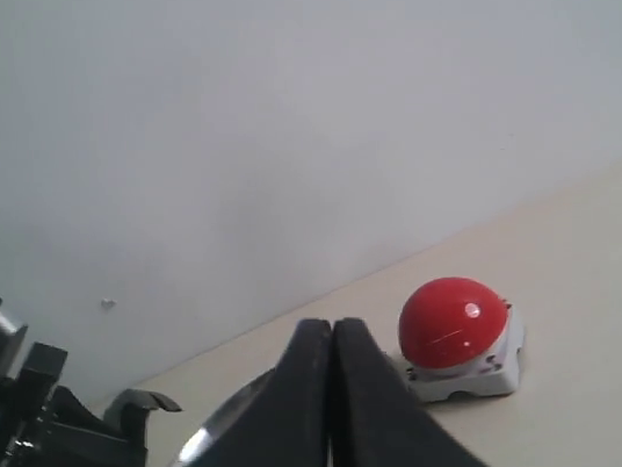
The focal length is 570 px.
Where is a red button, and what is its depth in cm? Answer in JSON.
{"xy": [453, 317], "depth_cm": 44.7}
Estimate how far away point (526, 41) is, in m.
0.622
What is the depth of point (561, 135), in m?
0.663
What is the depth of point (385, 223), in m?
0.720
